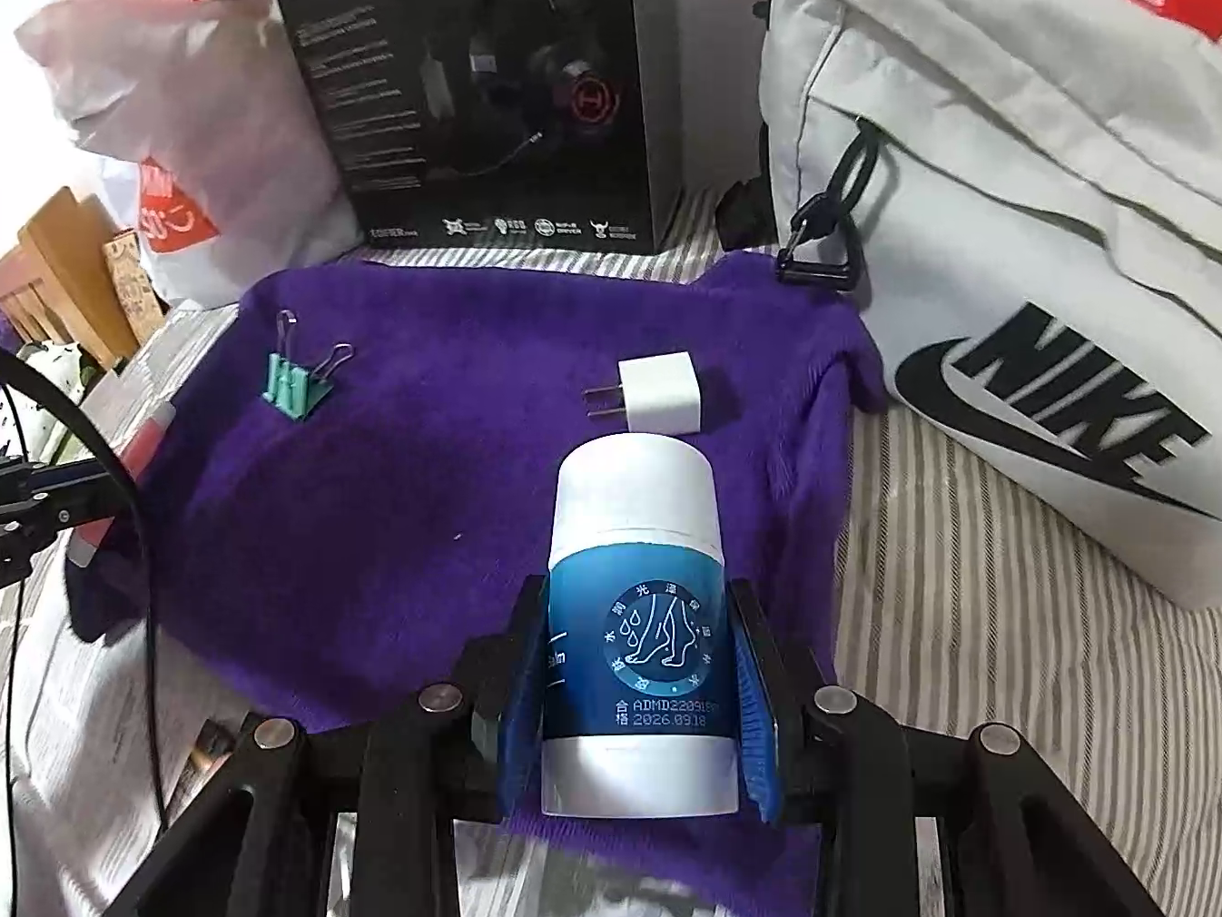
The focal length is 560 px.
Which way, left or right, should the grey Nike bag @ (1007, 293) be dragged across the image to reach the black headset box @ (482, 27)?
left
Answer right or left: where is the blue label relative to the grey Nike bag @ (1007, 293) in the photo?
left
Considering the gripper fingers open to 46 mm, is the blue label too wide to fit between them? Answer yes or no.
no
